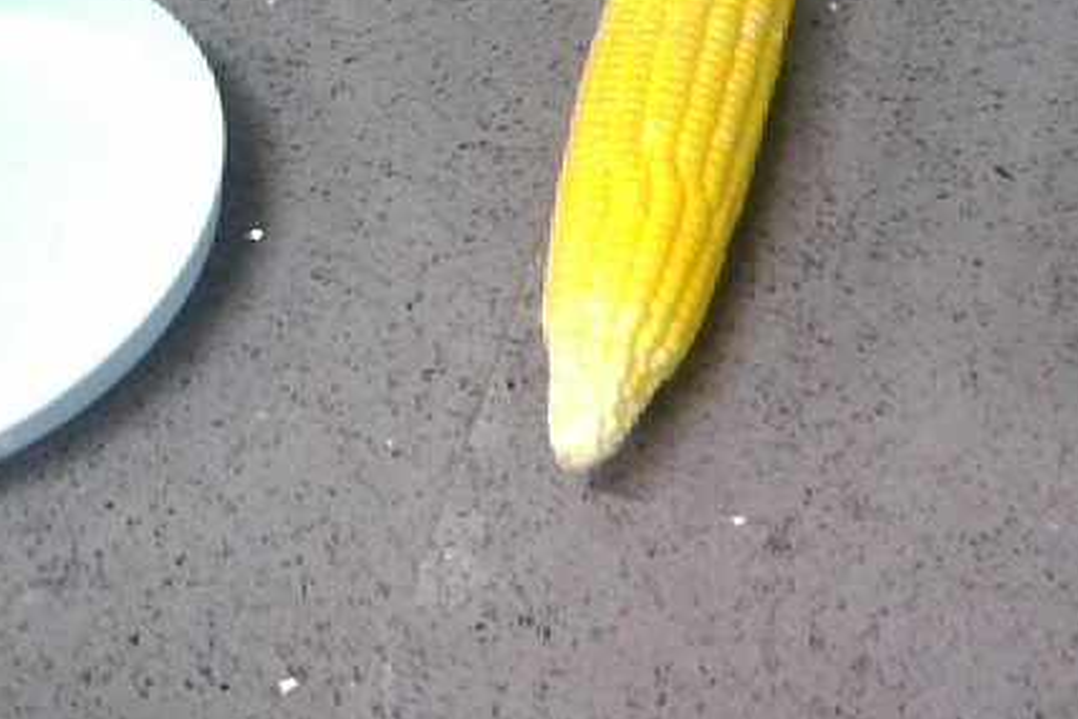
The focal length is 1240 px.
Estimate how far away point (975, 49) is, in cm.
37.7
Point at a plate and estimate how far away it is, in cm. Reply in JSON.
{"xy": [66, 132], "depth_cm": 35.9}
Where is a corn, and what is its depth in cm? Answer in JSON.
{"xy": [682, 59], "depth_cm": 31.7}
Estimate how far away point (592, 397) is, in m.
0.291
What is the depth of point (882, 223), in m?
0.348
